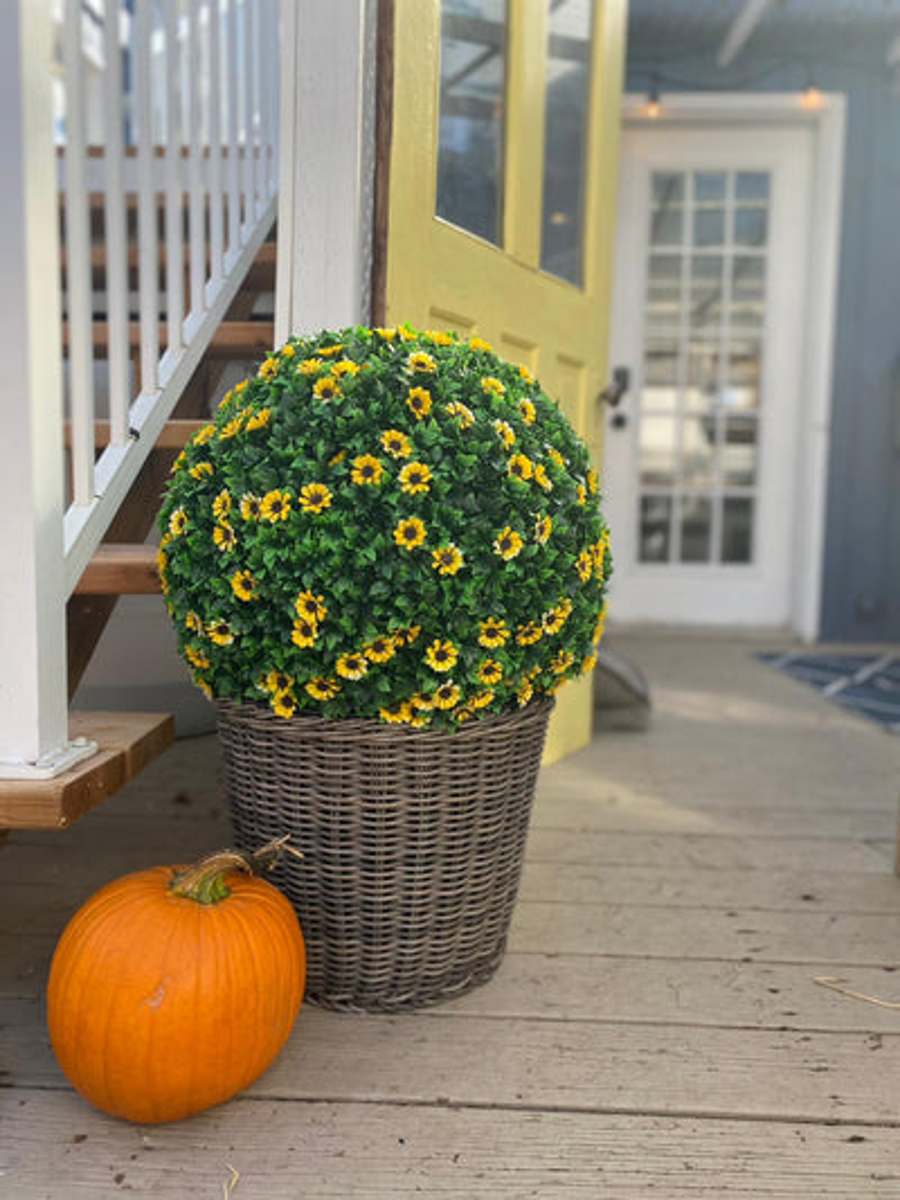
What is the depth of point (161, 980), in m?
0.969
